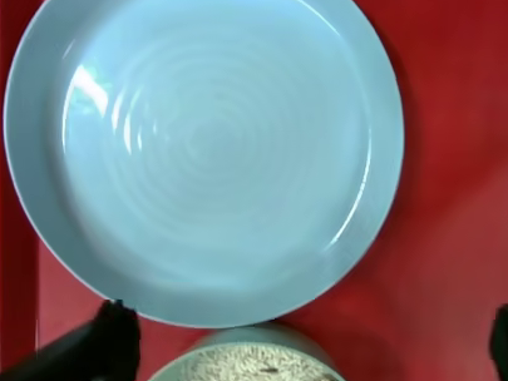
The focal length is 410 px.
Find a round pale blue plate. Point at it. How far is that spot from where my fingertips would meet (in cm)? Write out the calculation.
Where the fingertips would meet: pixel (311, 329), depth ≈ 9.5 cm
Round pale blue plate: pixel (208, 134), depth ≈ 20.8 cm
Forward = object depth − fingertip depth = 20.8 − 9.5 = 11.3 cm
Right of the fingertips ≈ -5.3 cm
Down from the fingertips ≈ -6.0 cm
Distance = √(forward² + right² + down²) = √(11.3² + (-5.3)² + (-6.0)²) = 13.8 cm
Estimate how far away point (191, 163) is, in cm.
20.9
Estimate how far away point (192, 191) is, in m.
0.211
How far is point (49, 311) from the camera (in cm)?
22.0
